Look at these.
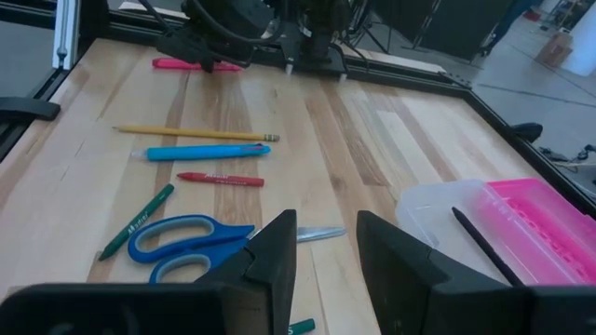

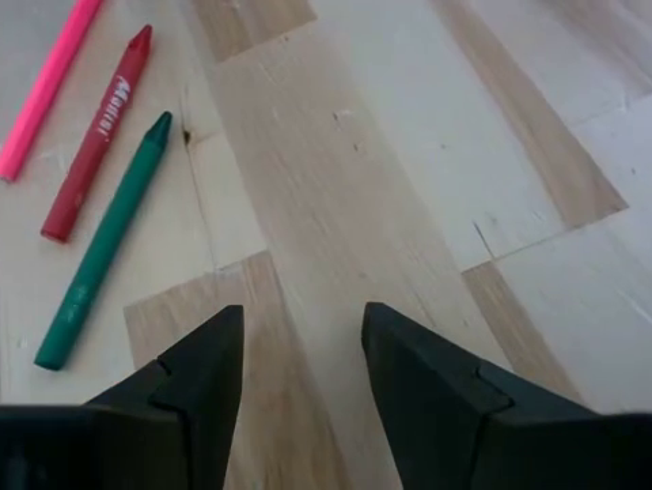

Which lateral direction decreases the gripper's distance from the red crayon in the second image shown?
left

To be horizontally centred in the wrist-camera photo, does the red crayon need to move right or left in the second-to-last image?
right

